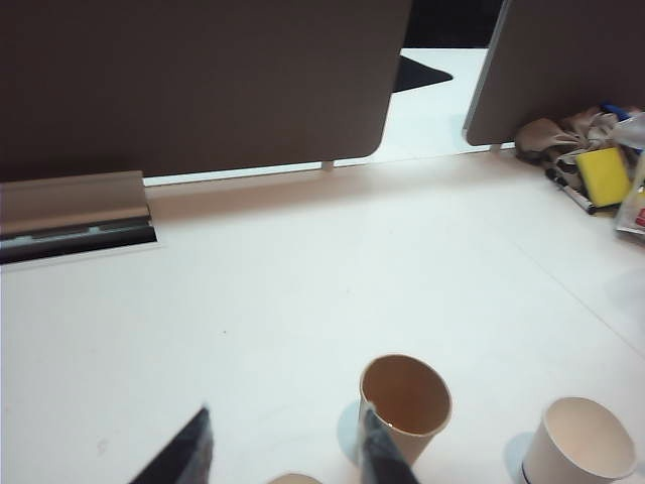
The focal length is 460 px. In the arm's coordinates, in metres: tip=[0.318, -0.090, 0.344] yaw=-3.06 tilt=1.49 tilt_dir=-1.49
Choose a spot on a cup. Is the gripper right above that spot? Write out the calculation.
Cup: at (408, 393)
Going straight down, the gripper lands: below the picture
Gap right in the picture ≈ 0.093 m
Gap up in the picture ≈ 0.214 m
Picture right, in the arm's axes = (cos(yaw), sin(yaw)) = (cos(-3.06), sin(-3.06)) = (-0.997, -0.082)
Picture up, in the arm's axes = (-sin(yaw), cos(yaw)) = (0.082, -0.997)
Move = gap right * picture right + gap up * picture up = 0.093 * (-0.997, -0.082) + 0.214 * (0.082, -0.997) = (-0.075, -0.221) m
New position = tip + move = (0.318, -0.090) + (-0.075, -0.221) = (0.243, -0.311) m
Distance to move = sqrt((-0.075)^2 + (-0.221)^2) = 0.233 m
Lined up (within 0.02 m)? 0.233 >= 0.02, so no
